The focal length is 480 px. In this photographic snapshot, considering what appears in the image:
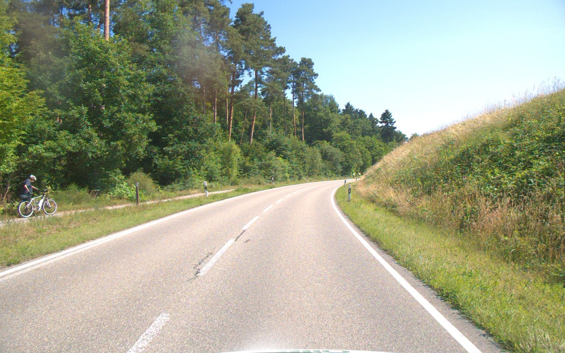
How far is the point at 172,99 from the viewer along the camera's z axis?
4010cm

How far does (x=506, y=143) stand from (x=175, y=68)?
35079 millimetres

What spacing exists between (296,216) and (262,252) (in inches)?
295

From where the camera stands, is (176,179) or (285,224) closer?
(285,224)

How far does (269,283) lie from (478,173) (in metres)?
10.4

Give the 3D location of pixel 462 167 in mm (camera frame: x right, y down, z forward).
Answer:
(6285, -222, 17018)

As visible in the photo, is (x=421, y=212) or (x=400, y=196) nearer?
(x=421, y=212)

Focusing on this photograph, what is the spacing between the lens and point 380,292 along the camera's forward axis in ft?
20.6

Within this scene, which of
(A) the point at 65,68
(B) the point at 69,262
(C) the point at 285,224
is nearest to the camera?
(B) the point at 69,262

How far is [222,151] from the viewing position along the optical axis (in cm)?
6108

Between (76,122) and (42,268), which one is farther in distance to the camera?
(76,122)

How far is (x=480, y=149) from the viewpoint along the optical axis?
16.9m

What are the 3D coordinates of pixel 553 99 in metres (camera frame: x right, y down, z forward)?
(9.06, -2.38, 16.12)

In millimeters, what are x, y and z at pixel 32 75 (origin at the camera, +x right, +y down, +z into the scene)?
(-13018, -4814, 24332)

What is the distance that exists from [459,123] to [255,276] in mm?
19825

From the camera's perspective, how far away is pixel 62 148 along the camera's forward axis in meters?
24.2

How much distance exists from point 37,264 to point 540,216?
350 inches

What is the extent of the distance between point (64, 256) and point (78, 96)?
23456 mm

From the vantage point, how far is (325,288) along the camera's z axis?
6325 mm

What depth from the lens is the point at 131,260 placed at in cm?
808

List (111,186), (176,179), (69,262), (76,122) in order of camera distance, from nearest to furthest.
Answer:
(69,262), (76,122), (111,186), (176,179)

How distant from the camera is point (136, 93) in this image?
29575 millimetres

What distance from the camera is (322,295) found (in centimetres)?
598
